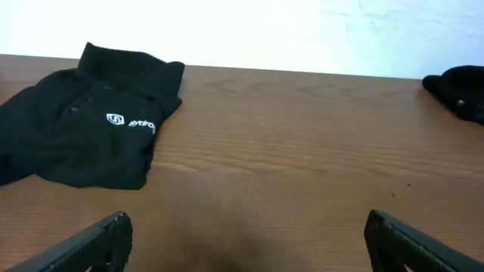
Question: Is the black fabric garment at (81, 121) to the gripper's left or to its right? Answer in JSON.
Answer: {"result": "left"}

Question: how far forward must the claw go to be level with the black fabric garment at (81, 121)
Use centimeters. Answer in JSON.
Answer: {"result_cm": 22.7}

